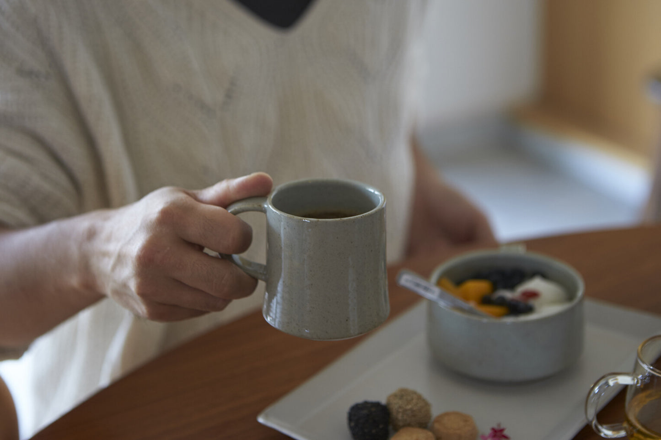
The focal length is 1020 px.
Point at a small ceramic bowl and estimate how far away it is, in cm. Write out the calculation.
Location: (507, 332)
Edges: (427, 330), (583, 319)
Size in pixels = √((583 - 427)² + (330 - 319)²) = 156 px
True size ≈ 11.1 cm
Depth = focal length × true size / size in pixels = 1020 × 11.1 / 156 = 72.6 cm
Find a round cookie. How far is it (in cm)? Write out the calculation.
Location: (408, 409)
Edges: (387, 400), (431, 419)
Size in pixels = √((431 - 387)² + (419 - 400)²) = 48 px
True size ≈ 3.3 cm
Depth = focal length × true size / size in pixels = 1020 × 3.3 / 48 = 70.1 cm
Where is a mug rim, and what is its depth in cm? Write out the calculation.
Location: (327, 180)
Edges: (267, 198), (384, 196)
Size in pixels = √((384 - 267)² + (198 - 196)²) = 117 px
True size ≈ 7.6 cm
Depth = focal length × true size / size in pixels = 1020 × 7.6 / 117 = 66.3 cm
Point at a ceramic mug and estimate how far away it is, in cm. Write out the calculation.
Location: (322, 258)
Edges: (309, 180), (335, 339)
Size in pixels = √((335 - 309)² + (339 - 180)²) = 161 px
True size ≈ 10.1 cm
Depth = focal length × true size / size in pixels = 1020 × 10.1 / 161 = 64.0 cm
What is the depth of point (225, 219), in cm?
64.7
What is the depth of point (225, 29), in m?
0.929
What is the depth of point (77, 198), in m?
0.889
